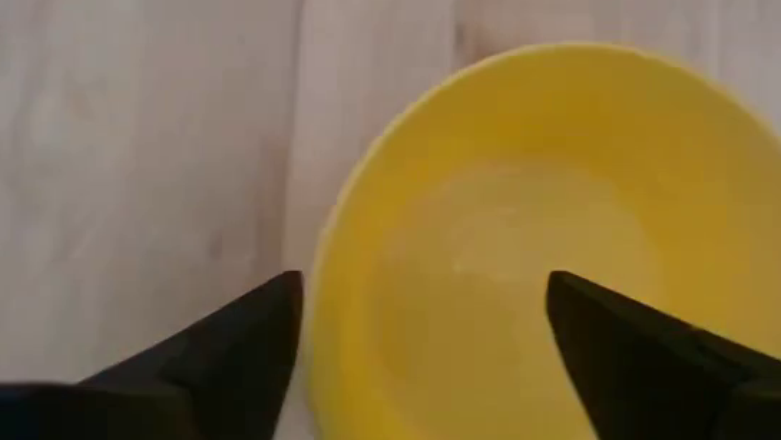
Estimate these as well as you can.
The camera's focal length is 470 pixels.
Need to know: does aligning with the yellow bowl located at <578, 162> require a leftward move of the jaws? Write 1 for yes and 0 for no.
0

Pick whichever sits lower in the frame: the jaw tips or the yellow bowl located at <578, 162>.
In the frame, the jaw tips appear lower than the yellow bowl located at <578, 162>.

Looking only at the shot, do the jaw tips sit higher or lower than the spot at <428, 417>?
In the shot, the jaw tips appear higher than the spot at <428, 417>.

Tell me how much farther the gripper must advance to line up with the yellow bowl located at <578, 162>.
The yellow bowl located at <578, 162>: 3.0 centimetres.

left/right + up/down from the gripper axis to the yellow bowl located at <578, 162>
The gripper should go 4.3 centimetres right and 2.5 centimetres up.

